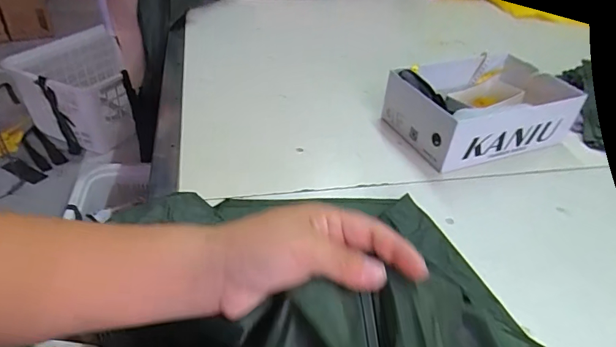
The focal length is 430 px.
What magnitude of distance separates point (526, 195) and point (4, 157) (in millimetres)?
2182

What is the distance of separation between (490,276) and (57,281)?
0.653 m

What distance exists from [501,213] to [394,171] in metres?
0.296

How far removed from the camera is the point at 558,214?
2.727 feet

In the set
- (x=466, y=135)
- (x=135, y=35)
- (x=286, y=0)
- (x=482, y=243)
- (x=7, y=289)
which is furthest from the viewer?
(x=286, y=0)

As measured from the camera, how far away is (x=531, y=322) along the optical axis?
2.218 ft

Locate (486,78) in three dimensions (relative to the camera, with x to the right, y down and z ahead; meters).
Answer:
(0.493, -0.261, 1.196)

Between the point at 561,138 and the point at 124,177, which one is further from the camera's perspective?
the point at 124,177

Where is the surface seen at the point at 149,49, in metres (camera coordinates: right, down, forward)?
(-0.446, -0.346, 1.216)

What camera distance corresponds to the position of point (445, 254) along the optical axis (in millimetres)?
682

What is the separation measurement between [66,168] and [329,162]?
1.274 metres

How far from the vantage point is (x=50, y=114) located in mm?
1964

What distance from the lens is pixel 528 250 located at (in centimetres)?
76.5

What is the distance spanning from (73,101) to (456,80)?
1.554 meters

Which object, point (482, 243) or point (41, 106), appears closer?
point (482, 243)

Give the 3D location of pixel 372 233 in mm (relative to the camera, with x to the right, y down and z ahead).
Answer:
(41, 39, 277)

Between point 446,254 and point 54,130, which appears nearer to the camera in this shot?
point 446,254

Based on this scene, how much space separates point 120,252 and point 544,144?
1009mm

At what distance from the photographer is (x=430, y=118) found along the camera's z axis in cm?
89.9

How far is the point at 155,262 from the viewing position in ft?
0.890

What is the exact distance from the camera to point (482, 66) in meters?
1.177

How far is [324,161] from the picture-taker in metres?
1.608

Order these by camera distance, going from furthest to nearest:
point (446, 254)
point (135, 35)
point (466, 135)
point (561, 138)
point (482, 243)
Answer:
point (135, 35), point (561, 138), point (466, 135), point (482, 243), point (446, 254)
